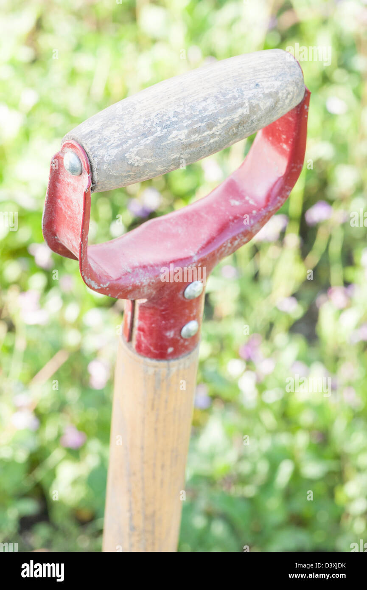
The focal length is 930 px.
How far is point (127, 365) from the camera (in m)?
0.427
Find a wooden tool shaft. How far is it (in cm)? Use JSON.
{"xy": [147, 452], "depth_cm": 44.2}
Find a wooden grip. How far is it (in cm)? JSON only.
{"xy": [187, 118], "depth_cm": 36.2}
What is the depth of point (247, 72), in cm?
38.0
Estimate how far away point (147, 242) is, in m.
0.405
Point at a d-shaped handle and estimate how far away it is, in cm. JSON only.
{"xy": [175, 231], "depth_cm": 41.3}
